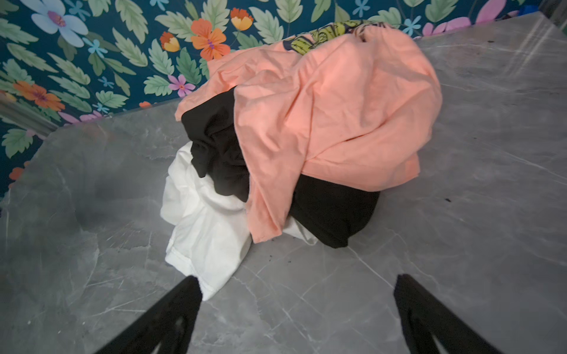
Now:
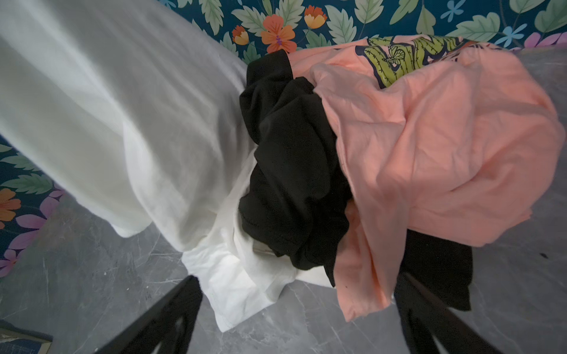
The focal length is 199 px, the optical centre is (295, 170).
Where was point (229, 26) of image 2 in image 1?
[156, 33]
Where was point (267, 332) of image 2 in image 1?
[221, 332]
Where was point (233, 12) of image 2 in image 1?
[157, 19]
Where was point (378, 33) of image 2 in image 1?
[304, 31]
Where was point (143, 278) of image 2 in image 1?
[77, 316]
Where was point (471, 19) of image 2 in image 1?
[377, 13]
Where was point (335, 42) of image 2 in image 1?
[266, 42]
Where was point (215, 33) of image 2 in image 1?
[141, 41]
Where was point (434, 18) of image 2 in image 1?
[347, 14]
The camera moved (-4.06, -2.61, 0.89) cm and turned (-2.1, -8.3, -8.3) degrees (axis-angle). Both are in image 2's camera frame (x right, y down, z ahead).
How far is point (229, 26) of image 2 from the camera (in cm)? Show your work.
Match in image 1: (156, 33)
Lens distortion: small, but non-square pixels can throw off triangulation
Depth ≈ 39.3 cm
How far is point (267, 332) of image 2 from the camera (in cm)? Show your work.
Match in image 1: (221, 332)
Lens distortion: small, but non-square pixels can throw off triangulation
Depth ≈ 22.9 cm
